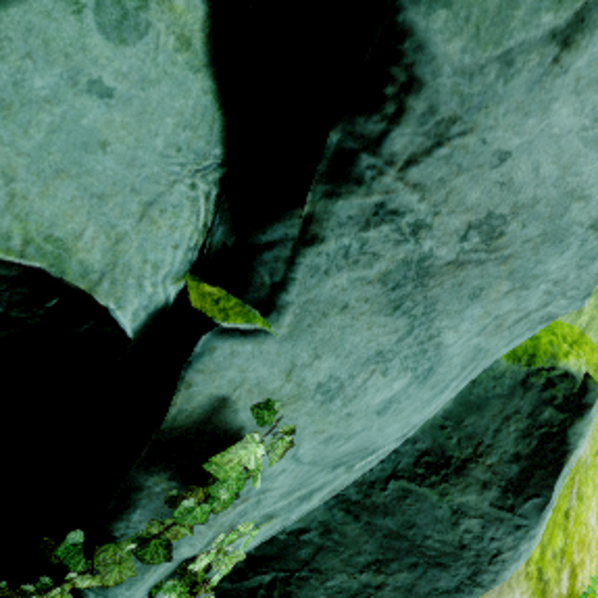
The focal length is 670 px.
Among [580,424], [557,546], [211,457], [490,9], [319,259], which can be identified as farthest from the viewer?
[557,546]

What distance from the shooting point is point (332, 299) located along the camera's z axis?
7.59ft

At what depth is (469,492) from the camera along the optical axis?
142 inches

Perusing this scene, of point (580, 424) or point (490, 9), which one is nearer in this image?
point (490, 9)

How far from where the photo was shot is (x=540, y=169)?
2316mm

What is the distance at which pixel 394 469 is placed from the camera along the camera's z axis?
11.7 ft

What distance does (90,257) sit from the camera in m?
1.97

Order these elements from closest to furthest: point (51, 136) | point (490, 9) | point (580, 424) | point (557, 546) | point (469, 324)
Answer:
point (51, 136) < point (490, 9) < point (469, 324) < point (580, 424) < point (557, 546)

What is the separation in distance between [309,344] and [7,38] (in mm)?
1331

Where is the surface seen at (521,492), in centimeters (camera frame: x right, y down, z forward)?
(117, 103, 359)

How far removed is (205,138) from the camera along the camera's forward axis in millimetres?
2045

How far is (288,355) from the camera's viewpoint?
2336mm

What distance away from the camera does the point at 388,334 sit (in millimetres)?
2542

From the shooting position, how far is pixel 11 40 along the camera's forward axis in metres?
1.67

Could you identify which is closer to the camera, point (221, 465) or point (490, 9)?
point (490, 9)

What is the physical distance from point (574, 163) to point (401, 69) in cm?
78

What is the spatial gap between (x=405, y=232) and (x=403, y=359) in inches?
24.4

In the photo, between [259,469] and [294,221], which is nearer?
[294,221]

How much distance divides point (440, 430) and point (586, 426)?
0.72 meters

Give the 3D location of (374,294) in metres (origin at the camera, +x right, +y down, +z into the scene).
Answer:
(0.26, -0.01, 2.38)

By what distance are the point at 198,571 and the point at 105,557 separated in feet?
1.61

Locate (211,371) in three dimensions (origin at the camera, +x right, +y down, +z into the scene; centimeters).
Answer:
(-30, 25, 222)

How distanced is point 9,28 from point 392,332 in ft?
5.30
